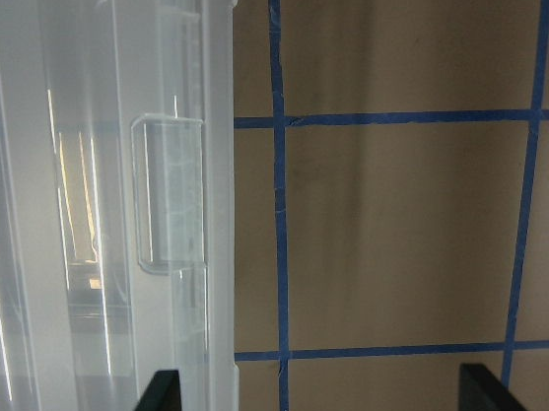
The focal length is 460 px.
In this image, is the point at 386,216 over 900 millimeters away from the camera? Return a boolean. False
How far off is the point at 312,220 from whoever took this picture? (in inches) ~17.3 inches.
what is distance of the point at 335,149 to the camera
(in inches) ~16.6 inches.
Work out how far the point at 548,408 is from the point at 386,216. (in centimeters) ~29.5 centimeters.
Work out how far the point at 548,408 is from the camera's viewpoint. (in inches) ~19.5 inches.
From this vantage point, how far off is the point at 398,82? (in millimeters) ~410 millimeters.
